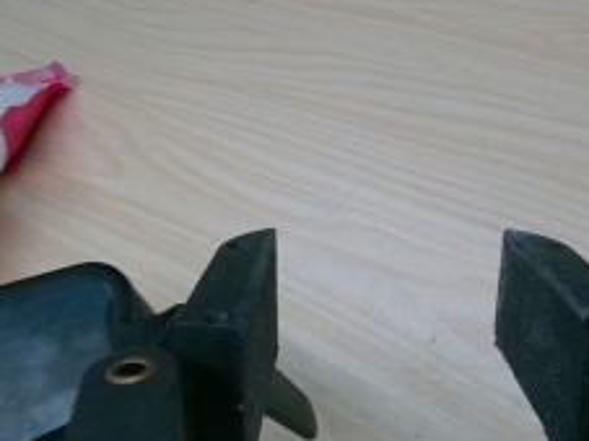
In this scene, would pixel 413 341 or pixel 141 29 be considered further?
pixel 141 29

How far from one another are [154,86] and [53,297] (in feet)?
0.765

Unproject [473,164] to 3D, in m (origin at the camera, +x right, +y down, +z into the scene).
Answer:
(0.087, -0.027, 0.266)

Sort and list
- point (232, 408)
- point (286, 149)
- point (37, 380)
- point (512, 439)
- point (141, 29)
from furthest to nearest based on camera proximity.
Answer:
1. point (141, 29)
2. point (286, 149)
3. point (512, 439)
4. point (37, 380)
5. point (232, 408)

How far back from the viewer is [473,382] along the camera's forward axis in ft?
0.662

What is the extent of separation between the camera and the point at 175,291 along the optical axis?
26.3 cm

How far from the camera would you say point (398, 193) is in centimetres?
26.6

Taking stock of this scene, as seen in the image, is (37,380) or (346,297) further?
(346,297)

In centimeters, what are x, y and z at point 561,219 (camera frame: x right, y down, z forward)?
(11.6, -0.1, 23.5)

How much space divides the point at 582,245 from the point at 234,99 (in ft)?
0.693

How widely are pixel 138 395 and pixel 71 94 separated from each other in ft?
1.197

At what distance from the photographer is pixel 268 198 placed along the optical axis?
28.6 cm

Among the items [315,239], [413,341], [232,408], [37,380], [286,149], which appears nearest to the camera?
[232,408]

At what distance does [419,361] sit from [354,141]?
128 mm

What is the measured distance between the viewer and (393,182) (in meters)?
0.271

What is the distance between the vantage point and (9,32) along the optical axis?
46.7cm

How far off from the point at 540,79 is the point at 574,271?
0.793 feet

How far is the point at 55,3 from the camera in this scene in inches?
18.83

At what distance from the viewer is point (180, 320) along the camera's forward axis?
7.3 centimetres

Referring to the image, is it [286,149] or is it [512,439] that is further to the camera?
[286,149]

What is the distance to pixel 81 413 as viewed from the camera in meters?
0.062

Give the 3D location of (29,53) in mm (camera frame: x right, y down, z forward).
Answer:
(-194, -123, 437)
